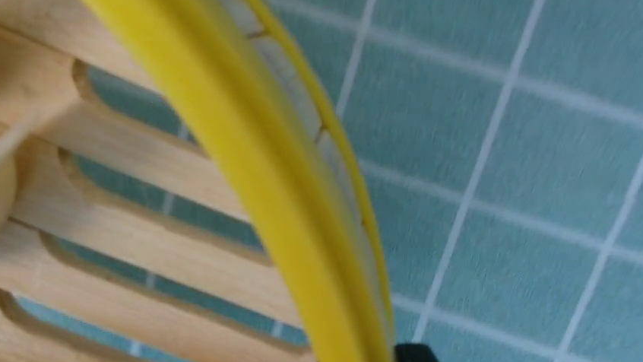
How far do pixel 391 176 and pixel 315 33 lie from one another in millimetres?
52

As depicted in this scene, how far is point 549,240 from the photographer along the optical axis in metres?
0.223

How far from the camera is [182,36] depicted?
0.224ft

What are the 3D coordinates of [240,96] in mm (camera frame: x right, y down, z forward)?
(-8, -8, 70)

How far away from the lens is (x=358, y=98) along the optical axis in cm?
22.1

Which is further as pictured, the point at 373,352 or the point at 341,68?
the point at 341,68

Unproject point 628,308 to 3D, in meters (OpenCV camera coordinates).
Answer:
(0.102, 0.043, 0.225)

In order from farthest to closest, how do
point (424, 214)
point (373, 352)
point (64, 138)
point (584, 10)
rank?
1. point (424, 214)
2. point (584, 10)
3. point (64, 138)
4. point (373, 352)

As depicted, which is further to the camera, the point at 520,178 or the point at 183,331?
the point at 520,178

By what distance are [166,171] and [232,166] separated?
2.02 inches

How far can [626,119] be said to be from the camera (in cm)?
21.1

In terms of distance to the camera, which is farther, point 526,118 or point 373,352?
point 526,118

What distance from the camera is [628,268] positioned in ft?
0.729

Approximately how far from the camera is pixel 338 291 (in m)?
0.076

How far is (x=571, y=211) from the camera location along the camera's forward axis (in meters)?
0.220

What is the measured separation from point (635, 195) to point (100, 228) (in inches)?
6.55

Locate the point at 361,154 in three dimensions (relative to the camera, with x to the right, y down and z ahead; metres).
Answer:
(0.013, -0.009, 0.225)

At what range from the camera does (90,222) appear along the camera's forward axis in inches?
4.93

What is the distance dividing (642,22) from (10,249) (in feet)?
0.587

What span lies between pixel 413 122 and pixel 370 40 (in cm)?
2.9

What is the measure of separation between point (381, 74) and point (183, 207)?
0.077 metres

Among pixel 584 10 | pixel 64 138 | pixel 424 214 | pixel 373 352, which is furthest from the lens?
pixel 424 214

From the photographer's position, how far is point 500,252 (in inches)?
8.92
